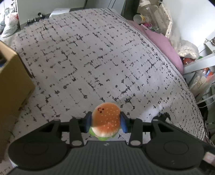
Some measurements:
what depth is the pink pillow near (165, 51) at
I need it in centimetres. About 36 cm from the camera.
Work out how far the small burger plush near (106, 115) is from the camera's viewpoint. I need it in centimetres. That's 13 cm.
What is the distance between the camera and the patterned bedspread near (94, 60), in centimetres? It's about 22 cm away.
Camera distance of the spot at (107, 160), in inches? Estimated at 2 in.
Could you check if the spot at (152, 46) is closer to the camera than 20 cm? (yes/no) No.
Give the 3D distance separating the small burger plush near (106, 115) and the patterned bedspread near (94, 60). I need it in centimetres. Around 14 cm, point to point.
